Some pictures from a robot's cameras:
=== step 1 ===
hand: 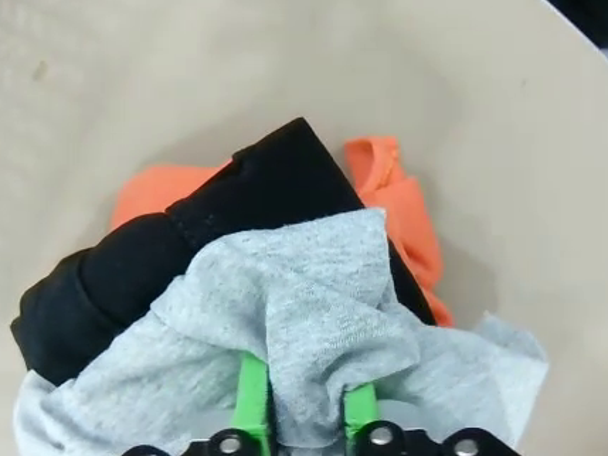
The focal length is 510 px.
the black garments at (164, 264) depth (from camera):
14.8 centimetres
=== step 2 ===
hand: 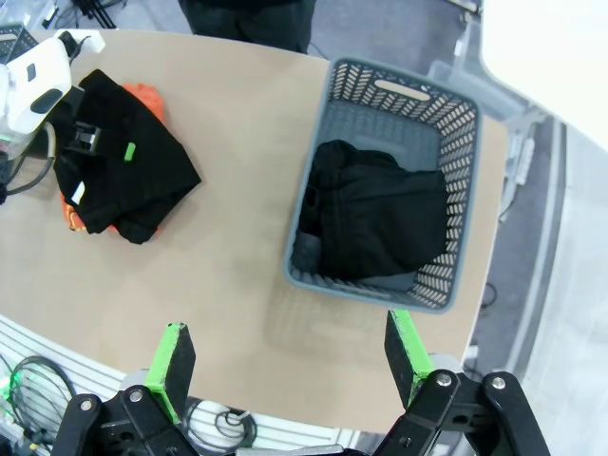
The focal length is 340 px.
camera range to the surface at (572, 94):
57.7 centimetres
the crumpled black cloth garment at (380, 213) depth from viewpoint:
40.7 centimetres
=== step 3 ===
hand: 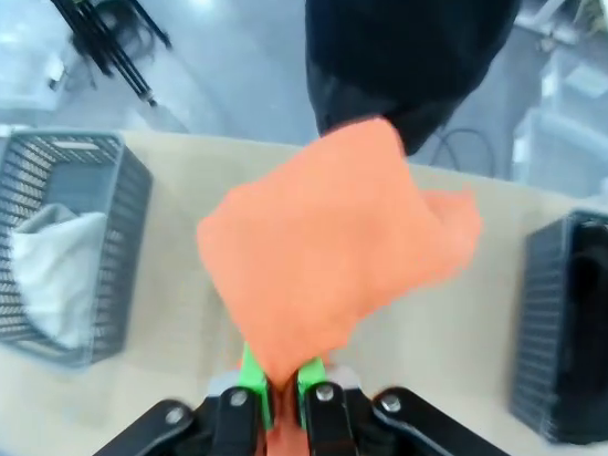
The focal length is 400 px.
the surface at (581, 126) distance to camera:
135.7 centimetres
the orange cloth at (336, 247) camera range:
12.6 centimetres
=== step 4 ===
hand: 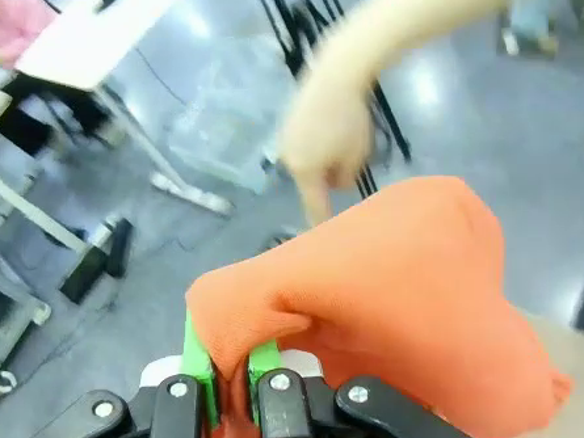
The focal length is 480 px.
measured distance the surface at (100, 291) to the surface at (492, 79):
197.7 centimetres
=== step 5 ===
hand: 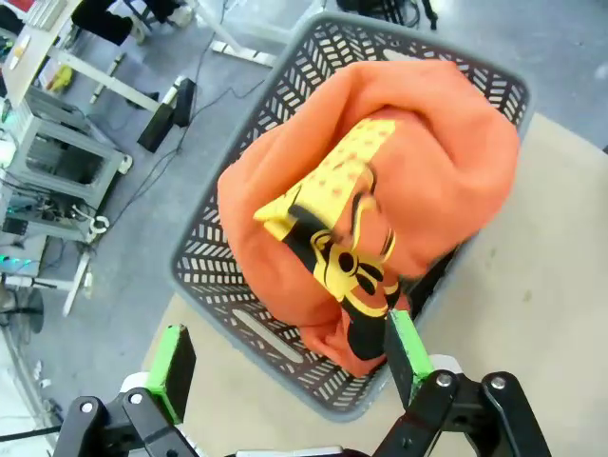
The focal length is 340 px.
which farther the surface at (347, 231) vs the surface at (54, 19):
the surface at (54, 19)
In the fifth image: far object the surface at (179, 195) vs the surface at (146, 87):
the surface at (146, 87)
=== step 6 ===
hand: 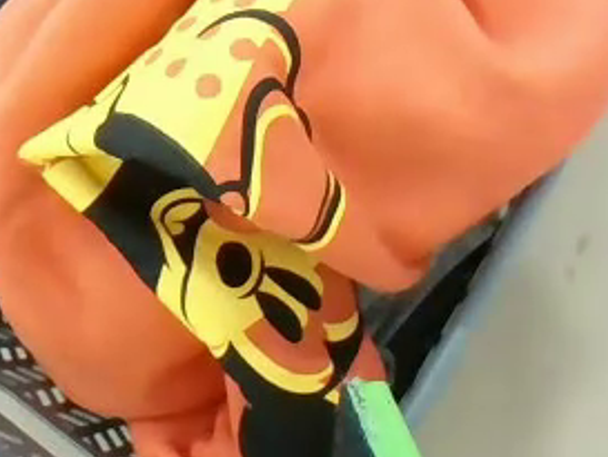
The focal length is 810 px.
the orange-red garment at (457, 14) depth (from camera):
20.2 centimetres
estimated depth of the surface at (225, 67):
17.5 centimetres
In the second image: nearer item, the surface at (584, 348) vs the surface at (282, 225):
the surface at (282, 225)
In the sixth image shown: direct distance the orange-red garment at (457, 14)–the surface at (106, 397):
18.7 centimetres
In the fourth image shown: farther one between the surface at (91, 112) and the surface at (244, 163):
the surface at (91, 112)
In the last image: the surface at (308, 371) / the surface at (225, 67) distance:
9.6 centimetres
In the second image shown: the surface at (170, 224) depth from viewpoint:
51.2 centimetres
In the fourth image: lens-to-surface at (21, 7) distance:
180.0 centimetres
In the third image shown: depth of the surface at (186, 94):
156.1 centimetres
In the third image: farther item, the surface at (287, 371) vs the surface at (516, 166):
the surface at (516, 166)
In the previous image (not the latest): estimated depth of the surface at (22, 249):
200.1 centimetres
